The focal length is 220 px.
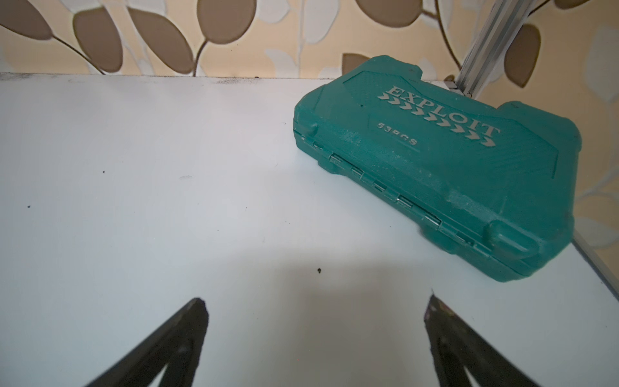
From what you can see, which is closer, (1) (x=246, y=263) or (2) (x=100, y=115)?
(1) (x=246, y=263)

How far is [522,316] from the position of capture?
0.16 meters

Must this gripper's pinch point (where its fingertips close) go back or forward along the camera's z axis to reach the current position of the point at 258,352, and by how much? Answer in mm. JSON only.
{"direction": "forward", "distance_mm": 44}

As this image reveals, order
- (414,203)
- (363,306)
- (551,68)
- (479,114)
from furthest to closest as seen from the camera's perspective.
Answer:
(551,68), (479,114), (414,203), (363,306)

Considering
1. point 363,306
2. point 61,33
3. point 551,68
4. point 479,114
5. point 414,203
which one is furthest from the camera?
point 61,33

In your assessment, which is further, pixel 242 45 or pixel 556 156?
pixel 242 45

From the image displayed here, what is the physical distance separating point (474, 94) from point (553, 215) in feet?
0.96

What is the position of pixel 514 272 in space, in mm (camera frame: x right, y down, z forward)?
(145, 54, 155)

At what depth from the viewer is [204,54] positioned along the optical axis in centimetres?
38.3

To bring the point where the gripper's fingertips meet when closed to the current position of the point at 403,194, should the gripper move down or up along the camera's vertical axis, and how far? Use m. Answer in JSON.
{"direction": "up", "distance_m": 0.048}

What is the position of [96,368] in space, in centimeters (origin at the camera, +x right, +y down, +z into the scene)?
(-13.1, 10.1, 13.2)

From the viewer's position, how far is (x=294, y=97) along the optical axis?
34.1cm

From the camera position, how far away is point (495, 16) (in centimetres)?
30.2

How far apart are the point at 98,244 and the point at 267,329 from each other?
158mm

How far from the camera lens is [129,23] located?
1.129 ft

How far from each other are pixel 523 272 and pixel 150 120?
16.27 inches

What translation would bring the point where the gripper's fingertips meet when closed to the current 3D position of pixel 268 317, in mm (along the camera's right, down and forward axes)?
(-31, 32, 57)

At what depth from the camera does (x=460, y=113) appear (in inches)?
8.70

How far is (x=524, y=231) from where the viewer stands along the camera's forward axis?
0.468ft

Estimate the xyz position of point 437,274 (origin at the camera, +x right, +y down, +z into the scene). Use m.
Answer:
(0.100, 0.062, 0.173)

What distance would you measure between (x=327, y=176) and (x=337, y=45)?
0.903 ft

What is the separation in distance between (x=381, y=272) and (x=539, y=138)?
0.19 metres

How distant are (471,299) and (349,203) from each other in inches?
4.58

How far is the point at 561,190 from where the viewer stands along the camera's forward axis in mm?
164

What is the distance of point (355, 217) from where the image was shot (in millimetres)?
202

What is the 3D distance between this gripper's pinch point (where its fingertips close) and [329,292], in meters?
0.07

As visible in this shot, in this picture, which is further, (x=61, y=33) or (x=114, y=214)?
(x=61, y=33)
